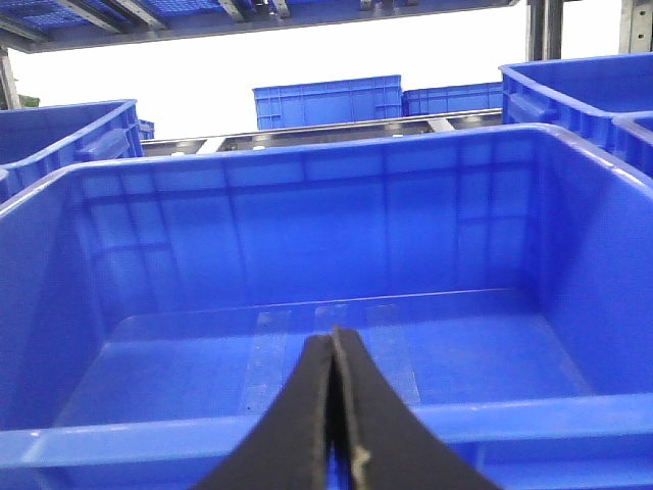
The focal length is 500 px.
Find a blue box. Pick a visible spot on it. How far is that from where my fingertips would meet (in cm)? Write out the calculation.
Where the fingertips would meet: at (336, 371), depth ≈ 11.7 cm
Blue box: at (361, 99), depth ≈ 147.2 cm
Forward = object depth − fingertip depth = 147.2 − 11.7 = 135.5 cm
Right of the fingertips ≈ 11.0 cm
Down from the fingertips ≈ -42.4 cm
Total distance = √(forward² + right² + down²) = √(135.5² + 11.0² + (-42.4)²) = 142.4 cm
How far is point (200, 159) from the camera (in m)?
0.437
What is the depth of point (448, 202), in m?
0.453
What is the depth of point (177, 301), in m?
0.500
